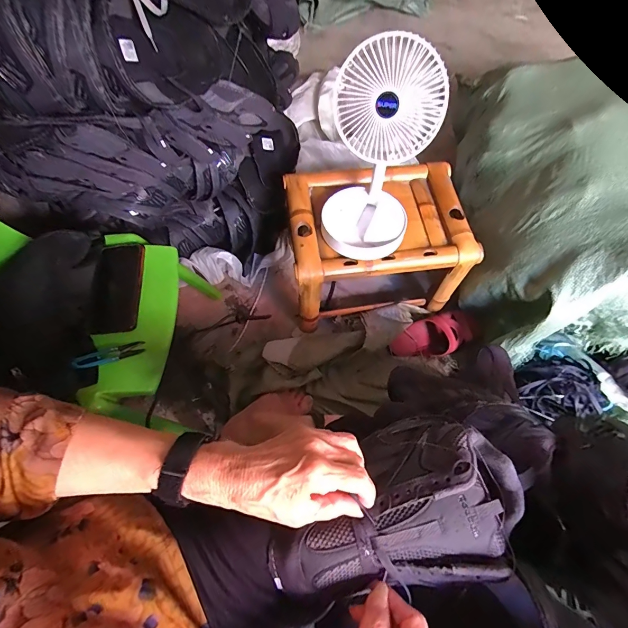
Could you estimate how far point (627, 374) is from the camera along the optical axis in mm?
775

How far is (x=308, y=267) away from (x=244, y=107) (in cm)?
35.6

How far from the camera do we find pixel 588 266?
57.3cm

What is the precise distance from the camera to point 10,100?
0.47m

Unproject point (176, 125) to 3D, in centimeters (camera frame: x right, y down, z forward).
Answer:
(-26.0, -35.8, 65.7)

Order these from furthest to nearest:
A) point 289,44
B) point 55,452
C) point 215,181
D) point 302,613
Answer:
point 289,44
point 215,181
point 302,613
point 55,452

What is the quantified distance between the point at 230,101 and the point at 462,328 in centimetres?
71.8

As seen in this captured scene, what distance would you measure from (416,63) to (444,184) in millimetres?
304

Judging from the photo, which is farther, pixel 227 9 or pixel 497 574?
pixel 227 9

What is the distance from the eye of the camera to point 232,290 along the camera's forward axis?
2.993ft

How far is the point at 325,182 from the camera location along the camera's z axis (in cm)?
77.5

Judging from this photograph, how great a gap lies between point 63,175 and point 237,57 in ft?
1.34

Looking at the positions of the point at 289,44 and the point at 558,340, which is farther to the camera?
the point at 289,44

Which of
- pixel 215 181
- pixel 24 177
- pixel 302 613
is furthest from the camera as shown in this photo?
pixel 215 181

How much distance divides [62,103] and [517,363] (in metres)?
0.93

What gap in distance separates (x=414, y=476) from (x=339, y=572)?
0.10m

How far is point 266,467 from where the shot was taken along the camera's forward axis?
0.29m

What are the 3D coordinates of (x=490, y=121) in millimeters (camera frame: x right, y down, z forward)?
(426, -464, 835)

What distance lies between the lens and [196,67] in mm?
663

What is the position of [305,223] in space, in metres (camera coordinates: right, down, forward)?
(-0.016, -0.178, 0.685)

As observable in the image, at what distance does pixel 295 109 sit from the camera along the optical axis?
1241mm

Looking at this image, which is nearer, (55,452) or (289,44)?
(55,452)

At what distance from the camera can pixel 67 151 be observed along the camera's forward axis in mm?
590
